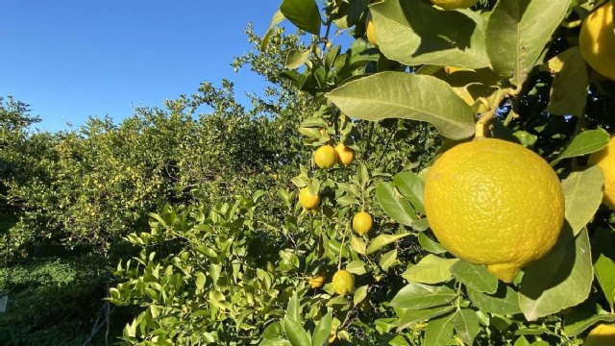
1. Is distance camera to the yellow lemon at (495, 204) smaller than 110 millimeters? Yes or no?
no
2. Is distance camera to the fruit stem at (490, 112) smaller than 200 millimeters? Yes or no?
no
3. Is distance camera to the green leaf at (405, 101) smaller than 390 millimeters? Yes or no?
yes
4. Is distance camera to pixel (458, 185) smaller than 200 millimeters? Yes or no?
no
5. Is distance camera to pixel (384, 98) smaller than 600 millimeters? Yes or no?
yes
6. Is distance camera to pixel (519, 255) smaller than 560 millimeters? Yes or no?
yes
